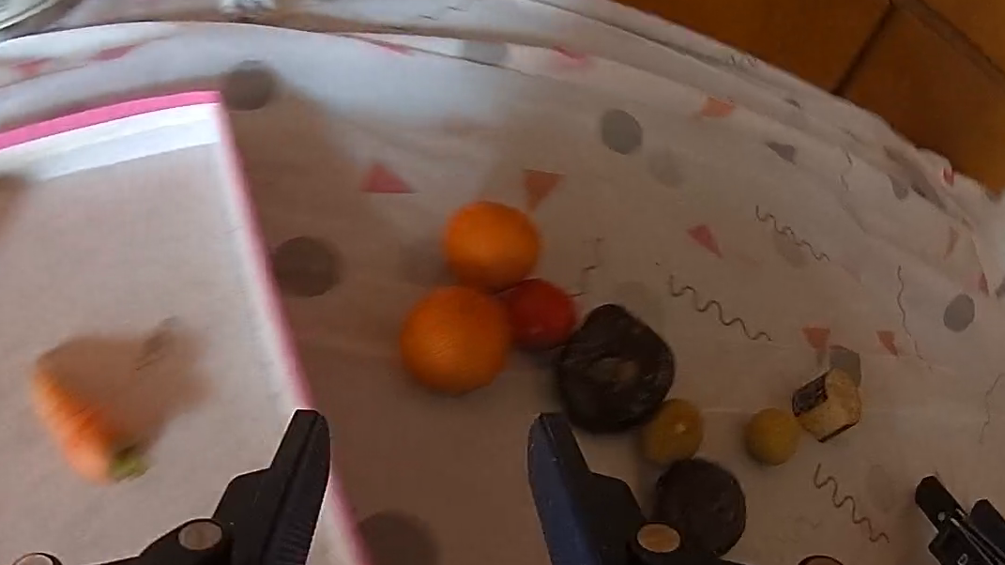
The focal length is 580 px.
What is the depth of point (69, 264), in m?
0.21
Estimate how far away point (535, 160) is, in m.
0.31
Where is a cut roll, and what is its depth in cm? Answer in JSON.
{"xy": [829, 403], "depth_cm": 22.9}
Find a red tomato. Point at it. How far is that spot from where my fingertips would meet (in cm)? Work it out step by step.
Where the fingertips would meet: at (425, 424), depth ≈ 13.1 cm
Red tomato: at (540, 314), depth ≈ 22.6 cm
Forward = object depth − fingertip depth = 22.6 − 13.1 = 9.5 cm
Right of the fingertips ≈ 4.6 cm
Down from the fingertips ≈ -1.9 cm
Total distance = √(forward² + right² + down²) = √(9.5² + 4.6² + (-1.9)²) = 10.7 cm
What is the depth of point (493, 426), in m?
0.21
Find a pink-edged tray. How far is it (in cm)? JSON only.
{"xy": [165, 277], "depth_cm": 21.6}
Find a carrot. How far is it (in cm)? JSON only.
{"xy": [81, 425], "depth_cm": 15.5}
